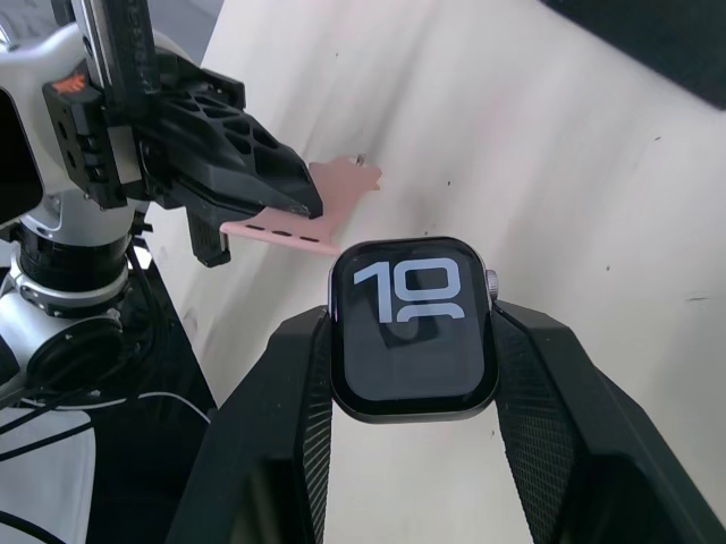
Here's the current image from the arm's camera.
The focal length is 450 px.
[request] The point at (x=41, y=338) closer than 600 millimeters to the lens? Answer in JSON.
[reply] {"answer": true}
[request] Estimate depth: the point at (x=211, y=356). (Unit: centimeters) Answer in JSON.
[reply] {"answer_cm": 37.0}
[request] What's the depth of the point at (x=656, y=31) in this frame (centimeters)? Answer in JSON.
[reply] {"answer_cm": 15.8}
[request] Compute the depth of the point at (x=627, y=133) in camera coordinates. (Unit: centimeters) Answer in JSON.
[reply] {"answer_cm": 15.9}
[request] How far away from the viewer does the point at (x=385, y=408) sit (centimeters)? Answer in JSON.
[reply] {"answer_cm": 8.7}
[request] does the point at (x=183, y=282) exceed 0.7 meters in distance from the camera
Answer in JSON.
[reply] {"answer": false}
